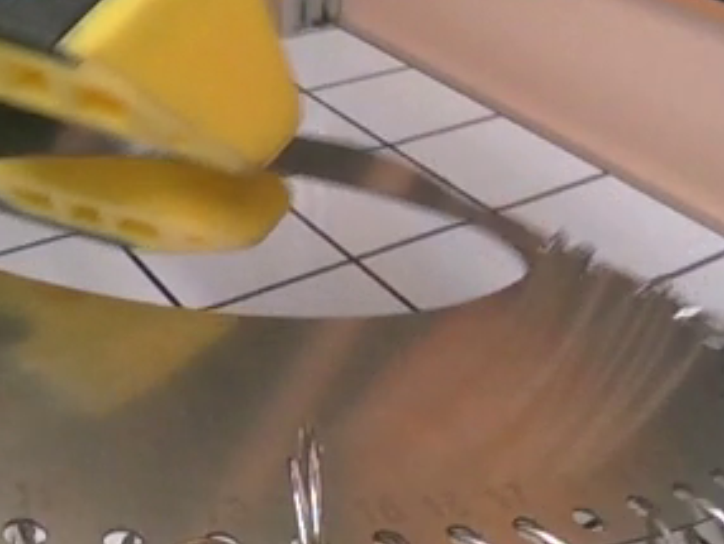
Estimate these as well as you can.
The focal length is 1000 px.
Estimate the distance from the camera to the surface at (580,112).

About 700 millimeters from the camera.

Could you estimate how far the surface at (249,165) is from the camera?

It's roughly 161 millimeters from the lens.

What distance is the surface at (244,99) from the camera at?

Close to 156 millimeters.

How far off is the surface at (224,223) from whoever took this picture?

Depth: 198 millimeters.

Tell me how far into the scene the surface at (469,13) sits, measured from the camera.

Roughly 764 millimeters from the viewpoint.

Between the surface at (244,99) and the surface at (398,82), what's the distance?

Somewhere around 606 millimeters.

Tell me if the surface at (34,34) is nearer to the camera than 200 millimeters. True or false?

True.

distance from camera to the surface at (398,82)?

About 749 millimeters from the camera.

